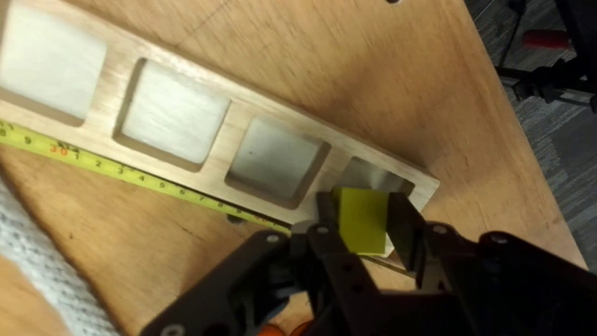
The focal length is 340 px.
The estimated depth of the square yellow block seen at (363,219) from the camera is 16.4 centimetres.
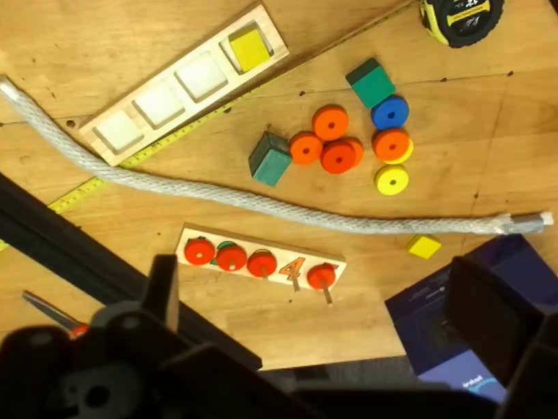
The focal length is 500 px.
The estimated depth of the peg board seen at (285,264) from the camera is 64.5 centimetres.
